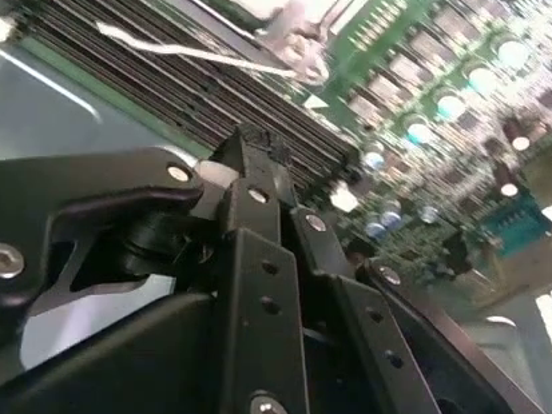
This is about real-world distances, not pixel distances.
Input: The spot at pixel (346, 200) from the spot at pixel (509, 213), distance? Roughly is fine. Use a full sentence.
Output: Taking depth into account, the spot at pixel (346, 200) and the spot at pixel (509, 213) are 7 centimeters apart.
Input: What's the camera-distance offset of the spot at pixel (185, 238) beyond the spot at pixel (10, 313)? Roughly is fine. Use a full sentence.
Output: The range offset of the spot at pixel (185, 238) beyond the spot at pixel (10, 313) is 5 centimeters.
Input: How do the spot at pixel (96, 206) and the spot at pixel (346, 200) compare, which is closer to the camera? Use a full sentence.
Output: For the spot at pixel (96, 206) versus the spot at pixel (346, 200), closer to the camera is the spot at pixel (96, 206).
Input: the spot at pixel (39, 183) further from lens than the spot at pixel (509, 213)
Output: no
Input: What is the direct line distance between the spot at pixel (10, 313) and the spot at pixel (96, 206)? Roughly is fine. Use a full sentence.
Output: In the real scene, the spot at pixel (10, 313) and the spot at pixel (96, 206) are separated by 3 centimeters, point to point.
